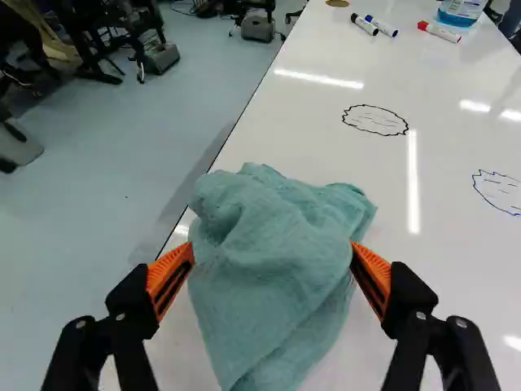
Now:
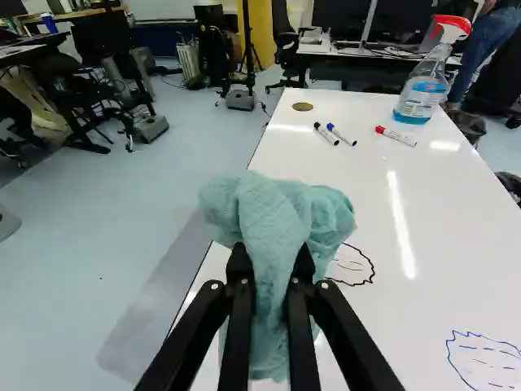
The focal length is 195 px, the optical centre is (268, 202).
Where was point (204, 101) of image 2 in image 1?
[217, 30]
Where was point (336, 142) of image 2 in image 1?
[375, 32]
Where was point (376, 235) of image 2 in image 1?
[412, 104]
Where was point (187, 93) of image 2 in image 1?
[199, 21]
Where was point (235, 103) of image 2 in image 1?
[252, 32]
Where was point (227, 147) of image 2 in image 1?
[243, 81]
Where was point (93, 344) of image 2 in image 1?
[125, 249]
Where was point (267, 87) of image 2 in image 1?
[288, 15]
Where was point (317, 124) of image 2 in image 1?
[354, 15]
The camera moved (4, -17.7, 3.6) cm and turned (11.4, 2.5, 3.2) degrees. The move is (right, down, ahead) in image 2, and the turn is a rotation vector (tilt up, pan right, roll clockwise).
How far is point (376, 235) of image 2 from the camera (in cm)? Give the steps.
In image 1: (412, 104)
Lens distortion: small
Corrected for the turn = (412, 104) rotated by (-11.4, -2.5, -3.2) degrees = (385, 144)
Shift in y = 144 - 235 = -91 px
Pixels from centre = 144 - 202 = -58 px
Depth = (focal length * move down - pixels from centre * move ahead) / shift = (195 * (-17.7) - (-58) * 3.6) / (-91) = (-3451.5 - (-208.8)) / (-91) = -3242.7 / (-91) = 35.6 cm
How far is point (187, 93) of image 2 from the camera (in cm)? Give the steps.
In image 1: (199, 21)
Lens distortion: small
Corrected for the turn = (199, 21) rotated by (-11.4, -2.5, -3.2) degrees = (192, 84)
Shift in y = 84 - 93 = -9 px, too small to triangulate
Estimated depth ≈ 292.4 cm
